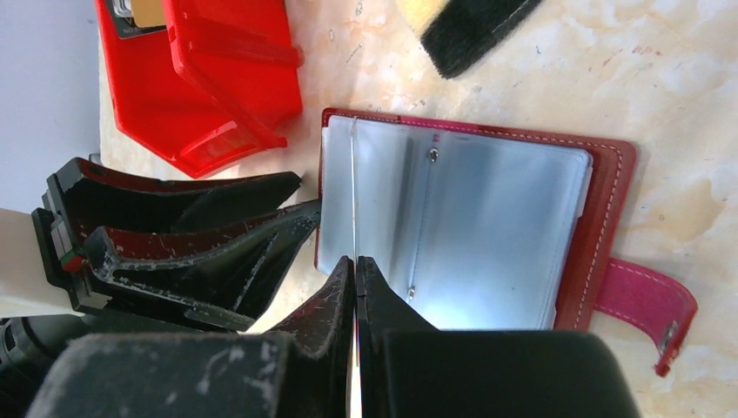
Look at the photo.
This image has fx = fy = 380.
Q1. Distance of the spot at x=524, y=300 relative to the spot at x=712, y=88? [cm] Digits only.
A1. 9.3

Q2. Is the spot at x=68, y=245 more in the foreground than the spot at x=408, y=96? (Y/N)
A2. Y.

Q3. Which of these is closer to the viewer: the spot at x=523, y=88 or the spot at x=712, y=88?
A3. spot at x=712, y=88

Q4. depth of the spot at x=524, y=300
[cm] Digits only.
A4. 15.2

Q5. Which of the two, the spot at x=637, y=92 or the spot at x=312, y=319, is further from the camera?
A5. spot at x=637, y=92

